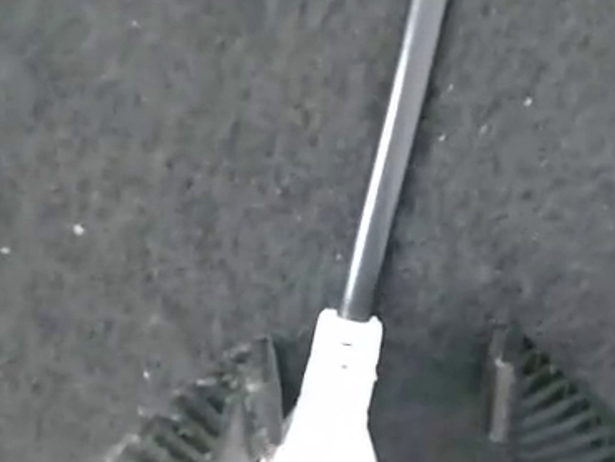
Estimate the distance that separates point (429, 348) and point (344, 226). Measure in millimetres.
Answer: ~24 millimeters
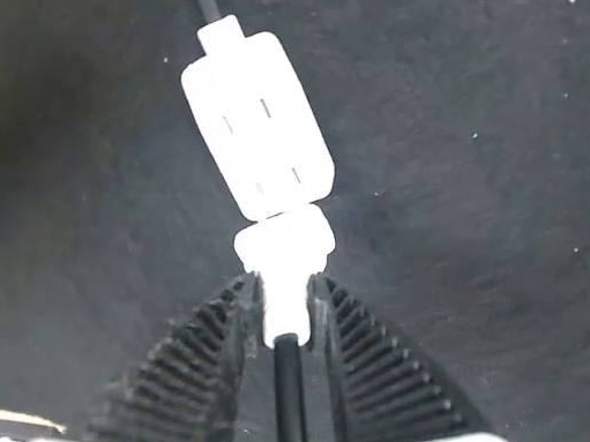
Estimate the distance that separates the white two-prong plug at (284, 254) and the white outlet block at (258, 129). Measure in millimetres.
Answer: ~36 millimeters
